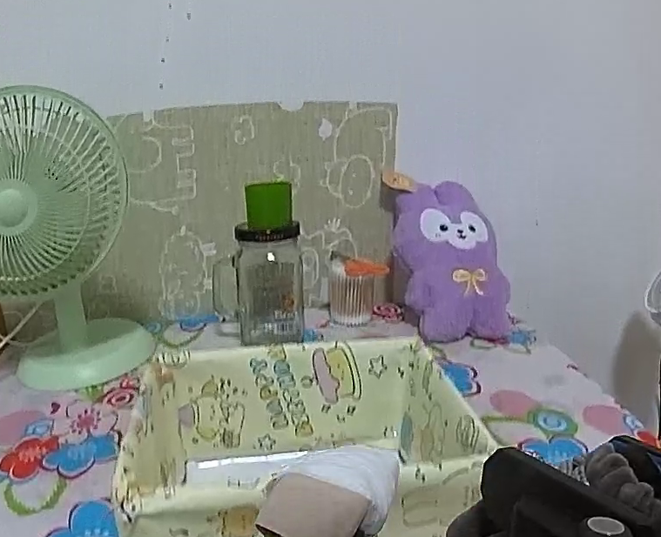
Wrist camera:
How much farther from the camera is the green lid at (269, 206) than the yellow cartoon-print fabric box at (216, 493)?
Something like 352 millimeters.
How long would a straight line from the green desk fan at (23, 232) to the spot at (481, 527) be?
Estimated: 450 millimeters.
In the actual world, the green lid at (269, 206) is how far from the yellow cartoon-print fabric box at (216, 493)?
roughly 389 millimeters
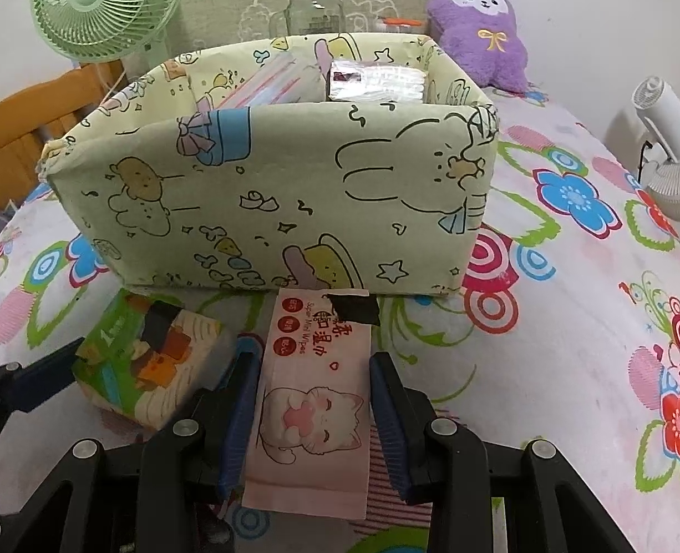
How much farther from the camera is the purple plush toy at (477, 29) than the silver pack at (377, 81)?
Something like 189 millimeters.
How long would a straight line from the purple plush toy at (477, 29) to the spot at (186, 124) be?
Estimated: 436 millimeters.
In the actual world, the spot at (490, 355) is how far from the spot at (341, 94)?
roughly 141 millimeters
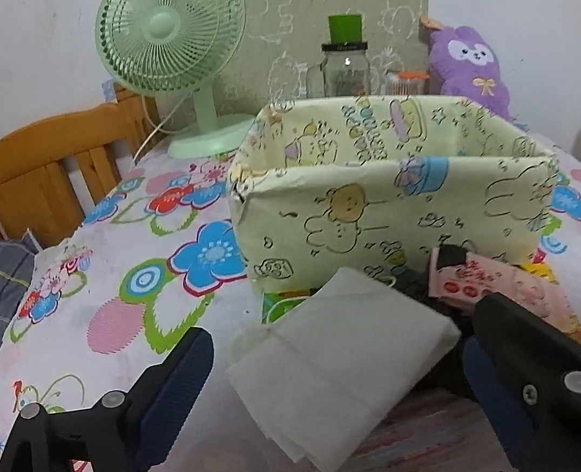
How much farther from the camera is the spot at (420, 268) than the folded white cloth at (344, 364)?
Something like 71 millimeters.
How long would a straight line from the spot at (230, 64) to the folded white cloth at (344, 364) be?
Estimated: 610 millimeters.
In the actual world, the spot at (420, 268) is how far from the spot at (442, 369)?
roughly 74 millimeters
